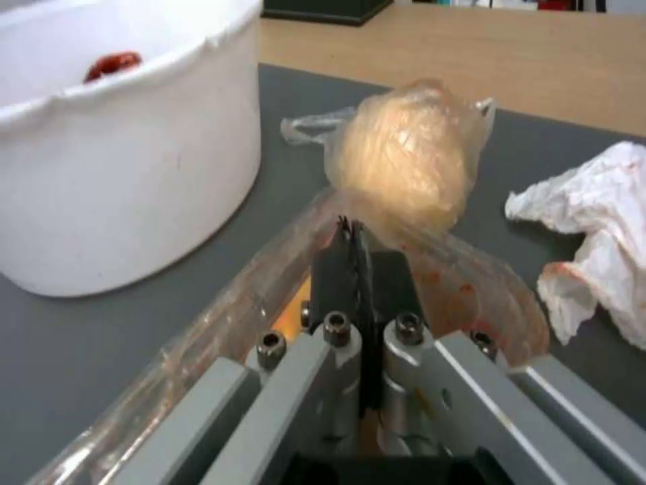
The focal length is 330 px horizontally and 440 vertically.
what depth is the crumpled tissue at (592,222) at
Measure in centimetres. 15.6cm.
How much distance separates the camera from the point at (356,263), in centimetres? Looks like 12.3cm.
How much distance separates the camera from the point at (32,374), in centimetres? It's 17.1cm away.
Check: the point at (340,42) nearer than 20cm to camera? No
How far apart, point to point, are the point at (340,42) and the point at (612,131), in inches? 12.4in
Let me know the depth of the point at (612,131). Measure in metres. About 0.249m.
